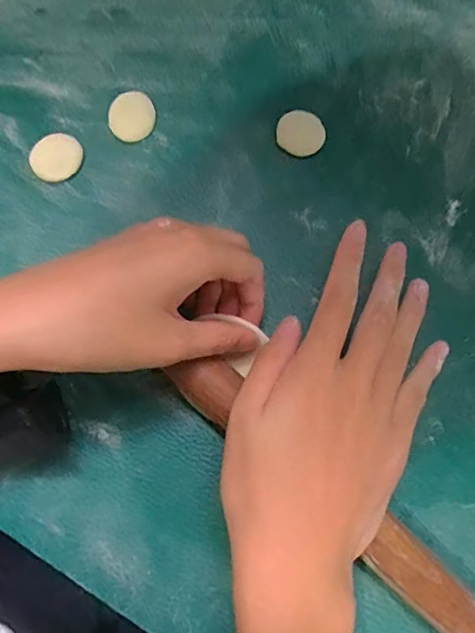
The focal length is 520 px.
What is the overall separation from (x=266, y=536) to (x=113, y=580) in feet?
0.337

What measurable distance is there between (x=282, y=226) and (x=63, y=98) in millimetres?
155

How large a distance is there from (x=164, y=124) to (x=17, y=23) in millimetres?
118

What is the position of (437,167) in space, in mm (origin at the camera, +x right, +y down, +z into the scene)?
(119, -88, 311)

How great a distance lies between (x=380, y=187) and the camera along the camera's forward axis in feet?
1.010

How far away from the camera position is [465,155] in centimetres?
31.1

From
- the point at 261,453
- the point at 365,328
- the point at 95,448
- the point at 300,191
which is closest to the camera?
the point at 261,453

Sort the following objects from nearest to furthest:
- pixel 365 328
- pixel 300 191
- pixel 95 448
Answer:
1. pixel 365 328
2. pixel 95 448
3. pixel 300 191

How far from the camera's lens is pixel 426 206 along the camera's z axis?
304 millimetres

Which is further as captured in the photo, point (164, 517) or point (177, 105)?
point (177, 105)

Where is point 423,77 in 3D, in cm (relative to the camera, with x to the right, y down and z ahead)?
(11.3, -14.5, 32.0)

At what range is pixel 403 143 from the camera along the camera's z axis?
1.032ft

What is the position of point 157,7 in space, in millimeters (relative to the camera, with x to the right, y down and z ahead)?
(-51, -195, 331)

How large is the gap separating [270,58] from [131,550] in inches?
11.64

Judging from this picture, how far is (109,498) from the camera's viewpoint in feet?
0.898

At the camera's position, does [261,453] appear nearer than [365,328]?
Yes

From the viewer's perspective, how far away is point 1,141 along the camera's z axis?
31.3cm

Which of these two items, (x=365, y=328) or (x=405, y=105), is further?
(x=405, y=105)

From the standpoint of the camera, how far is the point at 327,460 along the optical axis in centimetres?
22.2

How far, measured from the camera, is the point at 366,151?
1.029 feet

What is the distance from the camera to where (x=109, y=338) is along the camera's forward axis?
0.213 metres

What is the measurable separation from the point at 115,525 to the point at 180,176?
200mm

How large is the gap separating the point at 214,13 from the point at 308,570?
321 millimetres
